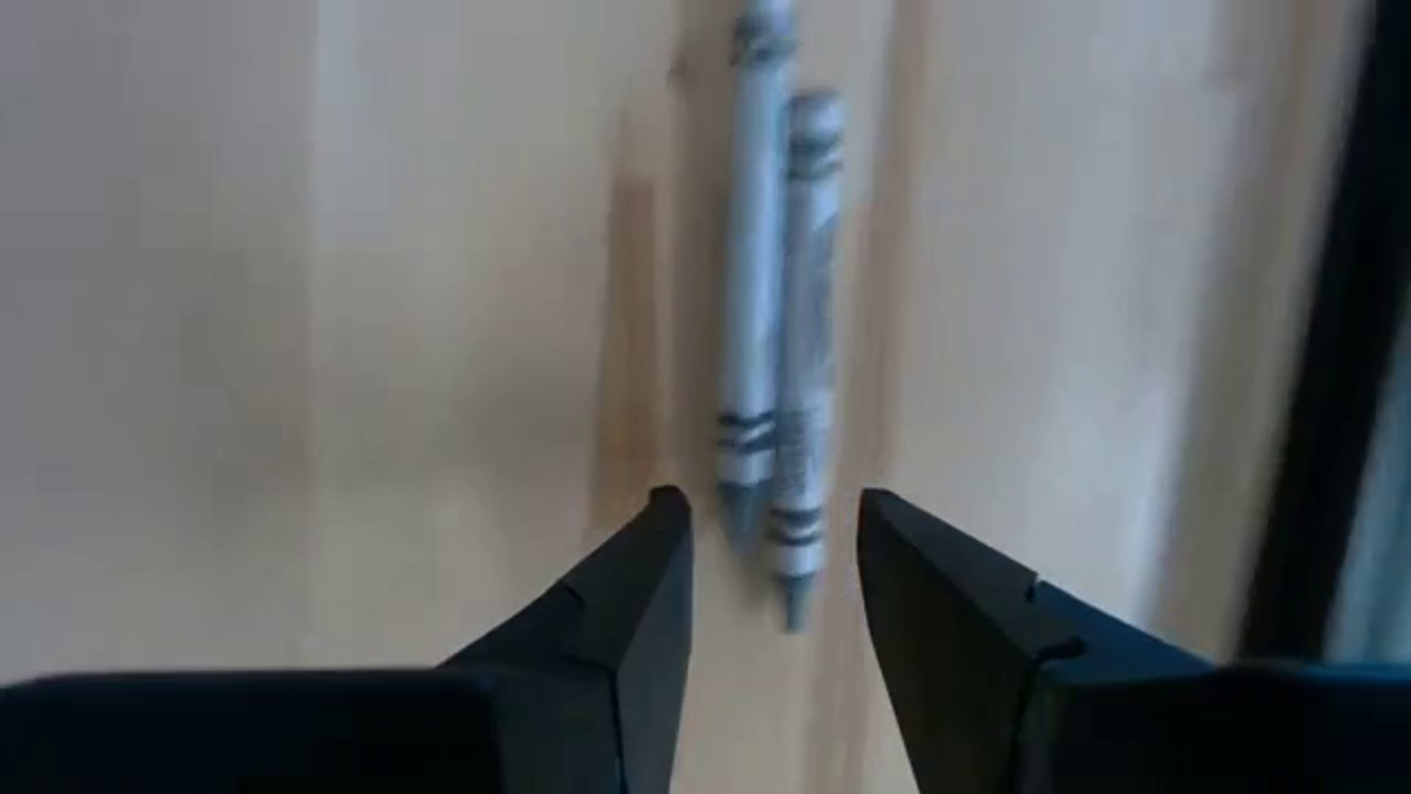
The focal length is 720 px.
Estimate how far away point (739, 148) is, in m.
0.11
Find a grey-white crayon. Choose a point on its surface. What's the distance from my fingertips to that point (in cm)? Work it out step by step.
Where the fingertips would meet: at (787, 520), depth ≈ 10.9 cm
Grey-white crayon: at (816, 109), depth ≈ 11.4 cm
Ahead = object depth − fingertip depth = 11.4 − 10.9 = 0.5 cm
Right of the fingertips ≈ 0.5 cm
Down from the fingertips ≈ -6.4 cm
Distance = √(ahead² + right² + down²) = √(0.5² + 0.5² + (-6.4)²) = 6.4 cm
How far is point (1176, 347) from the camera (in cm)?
14.1
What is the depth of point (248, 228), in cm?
10.4
